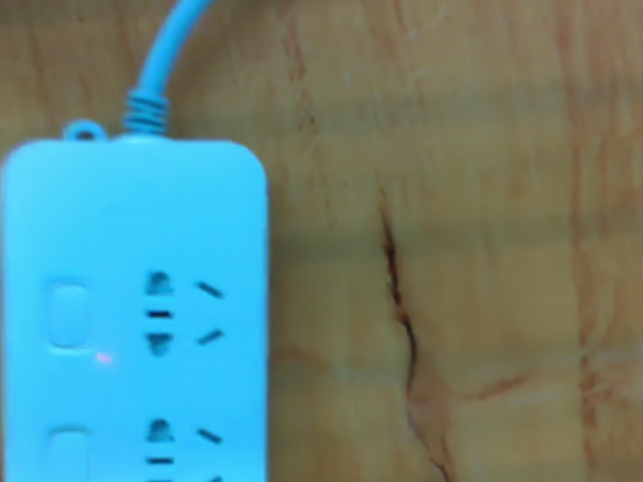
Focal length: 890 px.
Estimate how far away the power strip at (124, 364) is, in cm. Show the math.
Physical span ≈ 7.4 cm
Endpoints: (2, 364), (266, 364)
Span in pixels = 266 - 2 = 264 px
Depth = focal length * physical span / span in pixels = 890 * 7.4 / 264 = 24.9 cm
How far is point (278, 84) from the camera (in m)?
0.276
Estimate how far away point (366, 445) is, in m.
0.287
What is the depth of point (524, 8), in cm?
27.8
